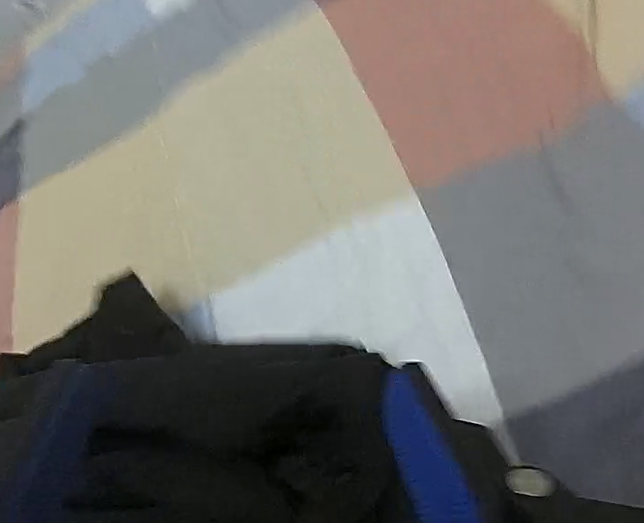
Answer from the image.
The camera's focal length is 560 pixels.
camera-nearest of the spot at (179, 270) and the patchwork bedspread at (508, 76):
patchwork bedspread at (508, 76)
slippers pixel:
no slippers visible
the spot at (129, 16) range from camera (inches):
26.3
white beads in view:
false
